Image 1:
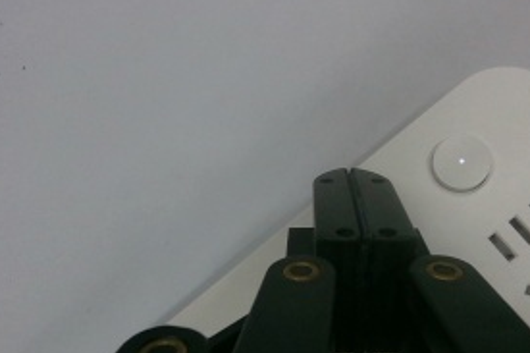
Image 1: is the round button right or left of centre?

right

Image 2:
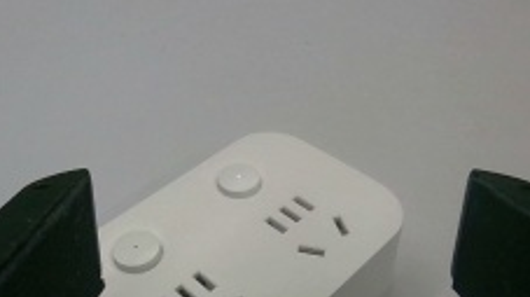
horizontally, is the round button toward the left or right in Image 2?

left

